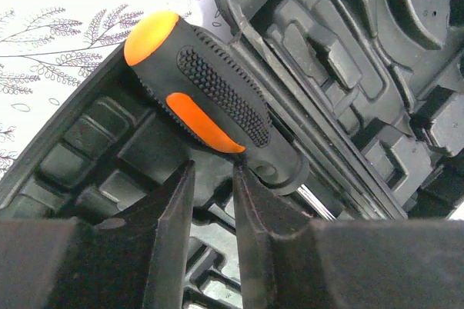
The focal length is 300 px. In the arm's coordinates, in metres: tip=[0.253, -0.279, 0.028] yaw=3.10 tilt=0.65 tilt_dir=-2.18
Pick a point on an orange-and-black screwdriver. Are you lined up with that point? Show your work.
Orange-and-black screwdriver: pixel (191, 76)
Spot straight below the gripper: (211, 165)
Gap right in the image ≈ -0.018 m
Gap up in the image ≈ 0.050 m
Image right, in the arm's axes = (cos(yaw), sin(yaw)) = (cos(3.10), sin(3.10)) = (-0.999, 0.042)
Image up, in the arm's axes = (-sin(yaw), cos(yaw)) = (-0.042, -0.999)
Move = gap right × image right + gap up × image up = -0.018 × (-0.999, 0.042) + 0.050 × (-0.042, -0.999) = (0.016, -0.051) m
New position = tip + move = (0.253, -0.279) + (0.016, -0.051) = (0.269, -0.330) m
Length of the move = √(0.016² + (-0.051)²) = 0.053 m
Lined up (within 0.02 m)? 0.053 ≥ 0.02, so no
